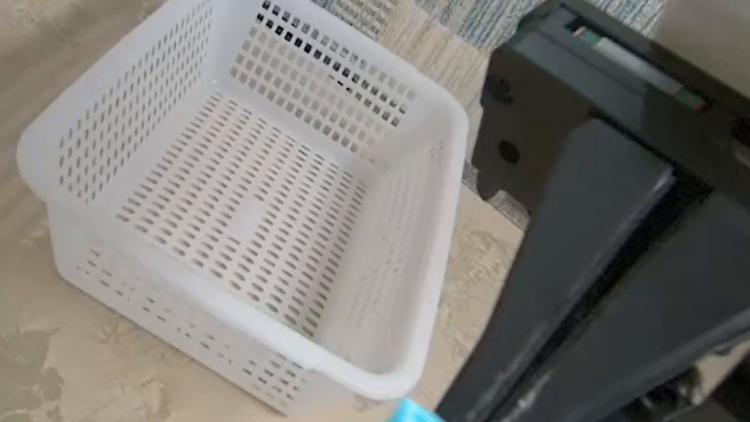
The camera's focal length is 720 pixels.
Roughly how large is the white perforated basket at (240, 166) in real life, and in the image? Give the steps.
Real size ≈ 26.6 cm
Opposite edges: (82, 75), (438, 294)
Size in the image = √((438 - 82)² + (294 - 75)²) = 418 px
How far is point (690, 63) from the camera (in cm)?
15.4
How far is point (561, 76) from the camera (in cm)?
15.0
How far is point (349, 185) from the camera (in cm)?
68.0
